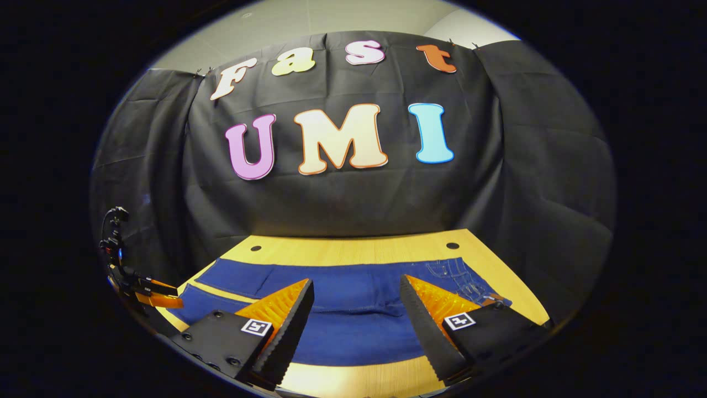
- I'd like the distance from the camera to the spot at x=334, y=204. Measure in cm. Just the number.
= 77.5
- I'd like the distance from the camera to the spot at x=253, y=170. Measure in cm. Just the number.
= 73.7
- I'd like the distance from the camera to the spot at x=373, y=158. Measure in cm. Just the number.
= 71.6
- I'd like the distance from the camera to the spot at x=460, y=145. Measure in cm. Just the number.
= 67.4
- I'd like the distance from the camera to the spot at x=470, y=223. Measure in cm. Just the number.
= 77.4
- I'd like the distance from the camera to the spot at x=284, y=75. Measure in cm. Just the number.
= 61.6
